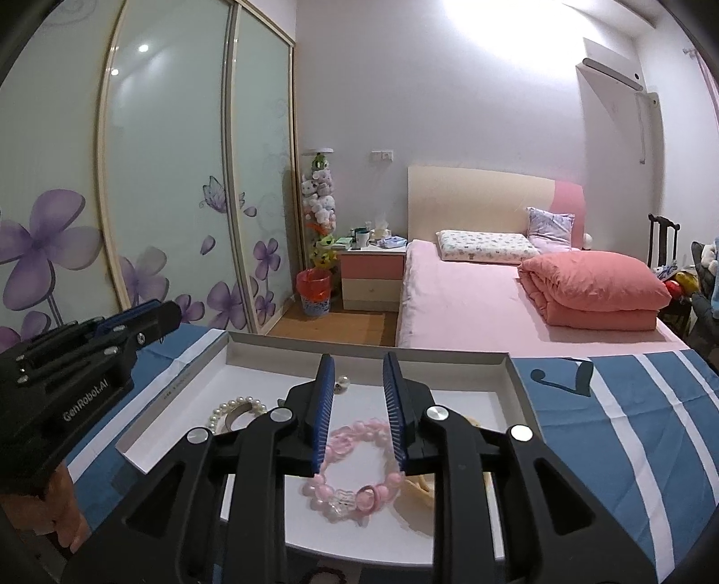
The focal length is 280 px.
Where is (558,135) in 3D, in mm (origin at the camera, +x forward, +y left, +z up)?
(1542, -1604, 1255)

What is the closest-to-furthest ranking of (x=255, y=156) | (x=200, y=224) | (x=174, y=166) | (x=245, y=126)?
1. (x=174, y=166)
2. (x=200, y=224)
3. (x=245, y=126)
4. (x=255, y=156)

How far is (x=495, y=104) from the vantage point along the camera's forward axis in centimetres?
158.8

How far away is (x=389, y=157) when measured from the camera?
193.0 centimetres

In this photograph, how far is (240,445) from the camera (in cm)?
6.5

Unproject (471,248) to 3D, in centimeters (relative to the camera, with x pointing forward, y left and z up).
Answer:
(158.0, -67.9, 26.2)

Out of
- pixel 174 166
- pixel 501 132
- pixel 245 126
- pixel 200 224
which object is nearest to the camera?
pixel 174 166

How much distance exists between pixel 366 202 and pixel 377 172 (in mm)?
253

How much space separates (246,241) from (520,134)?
2125mm

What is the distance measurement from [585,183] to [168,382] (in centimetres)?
270.7

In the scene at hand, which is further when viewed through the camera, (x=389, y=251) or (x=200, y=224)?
(x=389, y=251)

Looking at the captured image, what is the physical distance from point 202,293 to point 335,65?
6.527 feet

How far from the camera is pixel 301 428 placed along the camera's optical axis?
75mm

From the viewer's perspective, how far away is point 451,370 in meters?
0.271

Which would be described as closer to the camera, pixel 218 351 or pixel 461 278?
pixel 218 351

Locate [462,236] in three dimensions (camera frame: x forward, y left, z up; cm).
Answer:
(178.1, -69.8, 38.0)

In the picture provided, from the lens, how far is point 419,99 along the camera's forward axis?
170.6cm

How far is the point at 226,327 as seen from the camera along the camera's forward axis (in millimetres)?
1416

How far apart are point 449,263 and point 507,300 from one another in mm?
522

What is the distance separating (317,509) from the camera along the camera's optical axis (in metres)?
0.150

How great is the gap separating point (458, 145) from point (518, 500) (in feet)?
7.220

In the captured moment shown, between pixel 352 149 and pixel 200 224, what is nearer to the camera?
pixel 200 224

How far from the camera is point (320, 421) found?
7.9 centimetres
